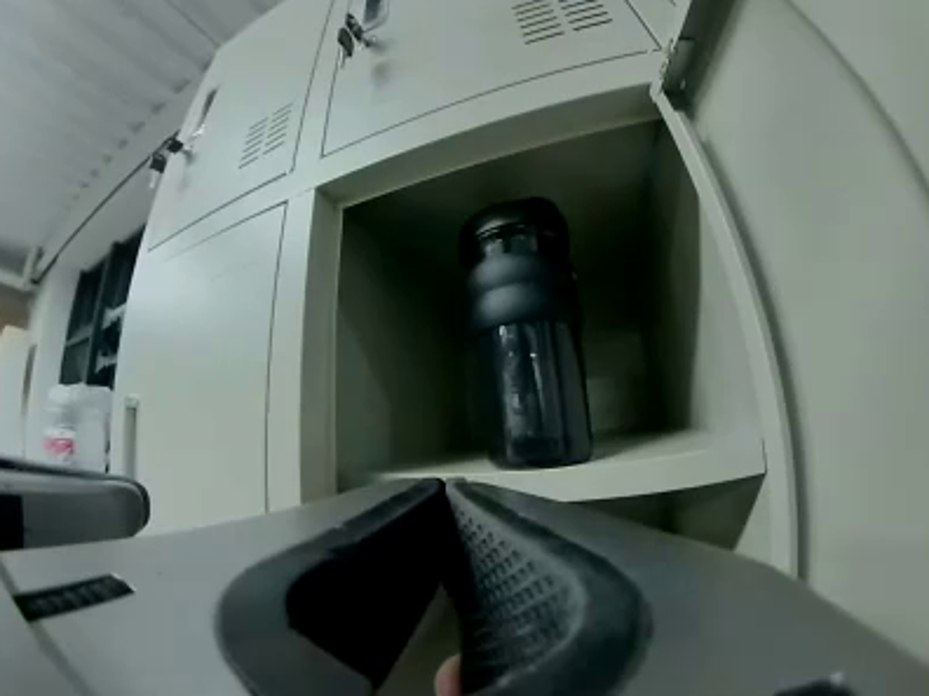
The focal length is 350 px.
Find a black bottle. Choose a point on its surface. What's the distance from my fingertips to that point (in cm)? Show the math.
Where the fingertips would meet: at (418, 467), depth: about 10.7 cm
Black bottle: at (517, 247), depth: about 25.5 cm
Ahead = object depth - fingertip depth = 25.5 - 10.7 = 14.8 cm
Right of the fingertips: about 6.3 cm
Down from the fingertips: about -9.2 cm
Distance = sqrt(ahead^2 + right^2 + down^2) = sqrt(14.8^2 + 6.3^2 + (-9.2)^2) = 18.5 cm
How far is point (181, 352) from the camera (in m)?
0.28
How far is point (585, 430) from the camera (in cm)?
22.1
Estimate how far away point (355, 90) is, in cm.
28.6
